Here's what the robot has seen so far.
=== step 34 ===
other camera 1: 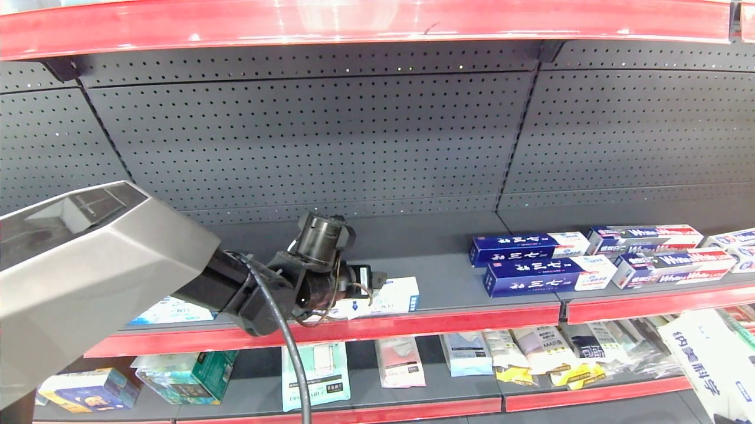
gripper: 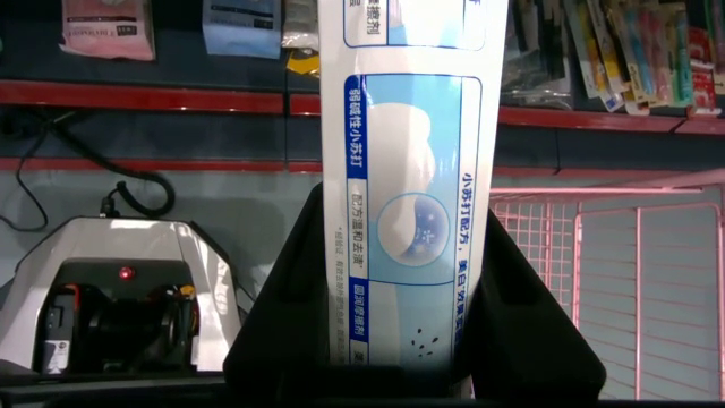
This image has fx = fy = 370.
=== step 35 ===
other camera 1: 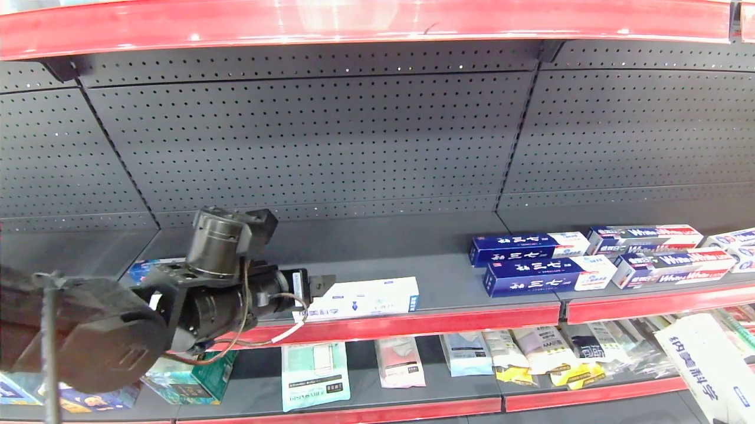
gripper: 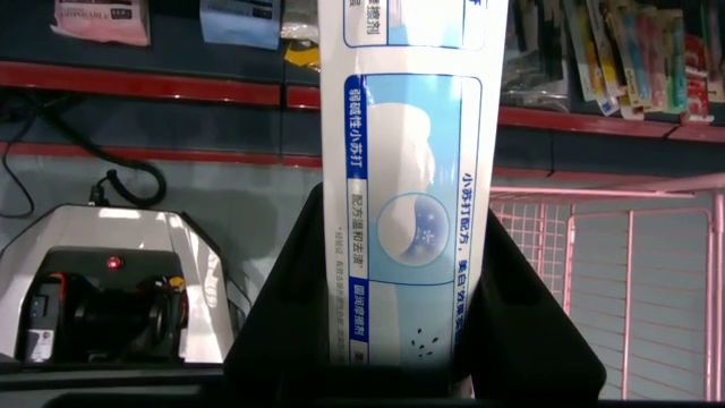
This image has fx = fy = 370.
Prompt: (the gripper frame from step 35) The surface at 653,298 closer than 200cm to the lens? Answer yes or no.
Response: yes

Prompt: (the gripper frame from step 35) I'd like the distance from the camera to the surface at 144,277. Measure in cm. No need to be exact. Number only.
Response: 84

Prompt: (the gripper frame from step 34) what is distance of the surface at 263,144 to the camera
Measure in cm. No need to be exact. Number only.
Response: 104

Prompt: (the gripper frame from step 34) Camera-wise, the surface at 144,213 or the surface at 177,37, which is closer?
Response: surface at 177,37

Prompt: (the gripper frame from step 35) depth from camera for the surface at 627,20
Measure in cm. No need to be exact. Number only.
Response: 75

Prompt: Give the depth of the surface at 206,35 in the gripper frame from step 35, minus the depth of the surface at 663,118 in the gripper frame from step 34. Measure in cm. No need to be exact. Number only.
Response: -20

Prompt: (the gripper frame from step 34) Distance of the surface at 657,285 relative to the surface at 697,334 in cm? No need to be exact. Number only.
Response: 25

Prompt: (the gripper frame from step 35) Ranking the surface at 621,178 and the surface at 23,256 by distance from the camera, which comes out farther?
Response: surface at 621,178

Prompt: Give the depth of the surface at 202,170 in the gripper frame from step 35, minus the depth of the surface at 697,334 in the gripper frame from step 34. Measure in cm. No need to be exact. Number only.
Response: -30

